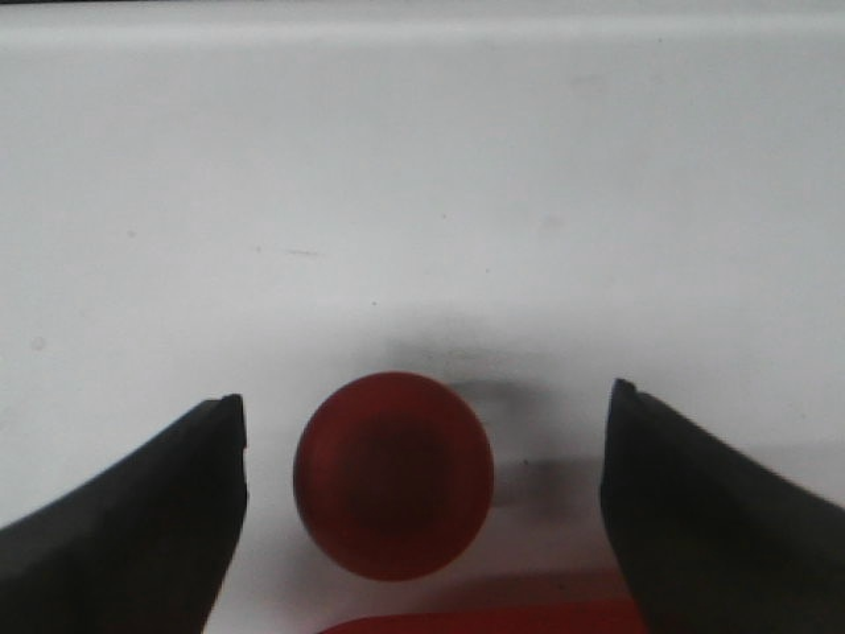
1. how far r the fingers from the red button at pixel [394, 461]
0.008 meters
